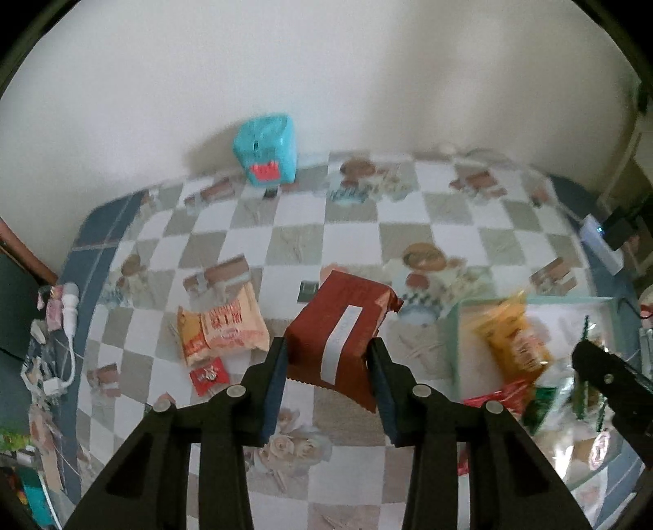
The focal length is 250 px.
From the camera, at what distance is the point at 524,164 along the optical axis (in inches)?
13.04

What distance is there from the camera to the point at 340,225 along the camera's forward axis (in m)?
0.304

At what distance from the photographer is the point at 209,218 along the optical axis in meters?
0.342

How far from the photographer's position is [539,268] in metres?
0.242

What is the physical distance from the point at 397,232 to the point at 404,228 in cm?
1.2

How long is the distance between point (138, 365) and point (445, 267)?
394 mm

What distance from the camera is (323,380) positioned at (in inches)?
4.55

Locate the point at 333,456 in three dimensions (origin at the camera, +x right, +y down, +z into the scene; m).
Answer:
(0.007, 0.158, 0.185)

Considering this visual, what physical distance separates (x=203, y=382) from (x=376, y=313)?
7.65 inches

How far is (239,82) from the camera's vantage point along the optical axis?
26.8 cm

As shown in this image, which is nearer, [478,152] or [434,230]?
[434,230]

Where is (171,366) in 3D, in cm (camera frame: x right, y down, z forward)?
(-17.8, 10.0, 23.8)

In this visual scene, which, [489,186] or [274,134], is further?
[489,186]

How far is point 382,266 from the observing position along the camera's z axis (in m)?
0.271

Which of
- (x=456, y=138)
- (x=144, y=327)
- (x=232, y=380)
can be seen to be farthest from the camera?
(x=456, y=138)

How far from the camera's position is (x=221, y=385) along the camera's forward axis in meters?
0.225

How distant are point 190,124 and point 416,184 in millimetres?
383

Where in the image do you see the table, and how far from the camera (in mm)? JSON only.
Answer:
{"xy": [351, 245], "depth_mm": 288}
